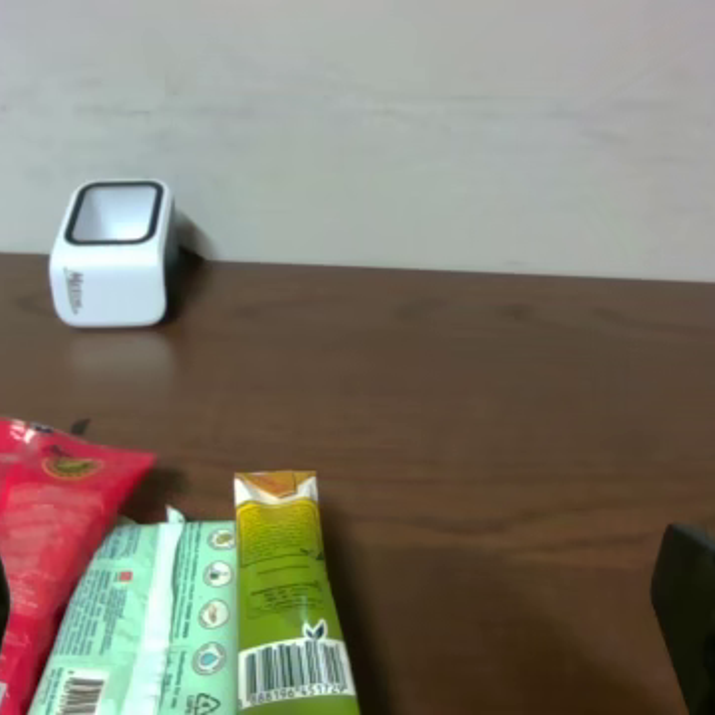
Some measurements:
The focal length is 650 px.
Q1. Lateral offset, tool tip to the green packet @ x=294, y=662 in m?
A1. Left 0.007 m

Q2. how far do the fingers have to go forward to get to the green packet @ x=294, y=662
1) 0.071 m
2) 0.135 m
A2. 1) 0.071 m

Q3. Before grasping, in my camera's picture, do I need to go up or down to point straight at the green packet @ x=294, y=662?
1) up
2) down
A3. 2) down

